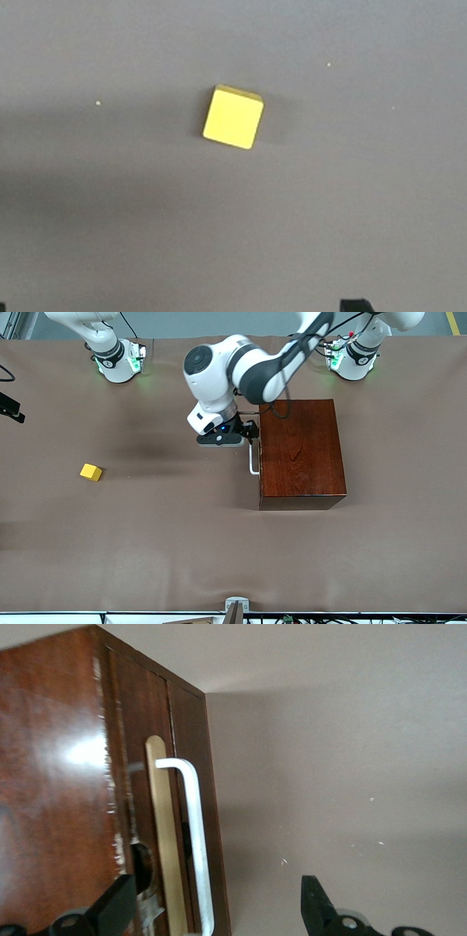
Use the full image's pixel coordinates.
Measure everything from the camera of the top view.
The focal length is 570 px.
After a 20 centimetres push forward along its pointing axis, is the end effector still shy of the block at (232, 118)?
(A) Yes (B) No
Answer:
(A)
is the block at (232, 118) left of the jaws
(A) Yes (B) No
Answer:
(B)
